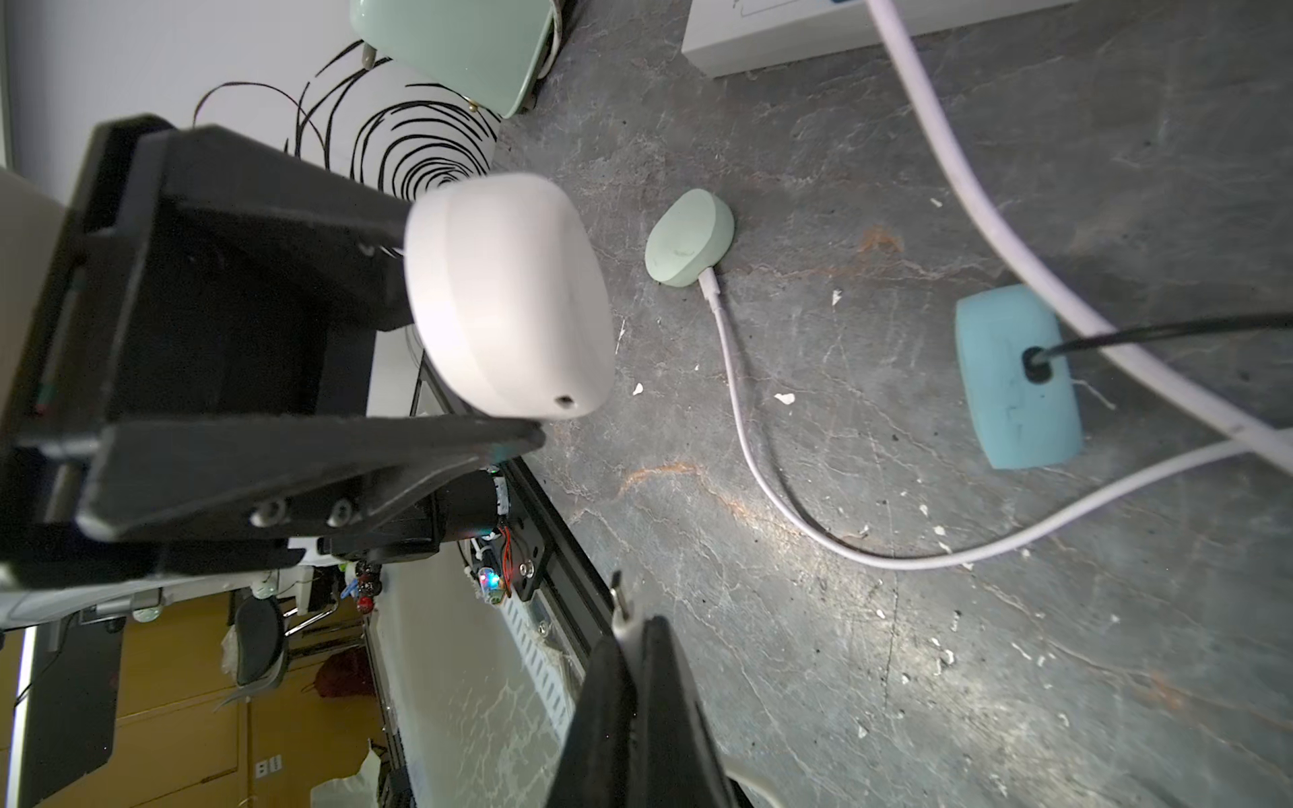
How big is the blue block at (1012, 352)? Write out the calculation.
Physical size ~ 6.4 cm
Opposite edges: (1001, 287), (1034, 468)
Apparent size = sqrt((1034 - 1001)**2 + (468 - 287)**2) = 184 px
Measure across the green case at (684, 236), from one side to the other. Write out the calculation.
Physical size ~ 4.8 cm
Opposite edges: (662, 216), (715, 264)
Apparent size = sqrt((715 - 662)**2 + (264 - 216)**2) = 72 px
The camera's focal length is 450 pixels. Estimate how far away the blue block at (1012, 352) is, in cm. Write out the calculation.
Distance from the camera = focal length * physical size / apparent size = 450 * 6.4 / 184 = 15.7 cm
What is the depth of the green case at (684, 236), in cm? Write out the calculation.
Distance from the camera = focal length * physical size / apparent size = 450 * 4.8 / 72 = 30.0 cm
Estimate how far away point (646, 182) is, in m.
0.366
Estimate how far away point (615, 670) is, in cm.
8.0
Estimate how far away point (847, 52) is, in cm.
26.4
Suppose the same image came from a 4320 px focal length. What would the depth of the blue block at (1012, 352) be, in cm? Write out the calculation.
Distance from the camera = focal length * physical size / apparent size = 4320 * 6.4 / 184 = 150.3 cm
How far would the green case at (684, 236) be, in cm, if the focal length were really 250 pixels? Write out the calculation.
Distance from the camera = focal length * physical size / apparent size = 250 * 4.8 / 72 = 16.7 cm
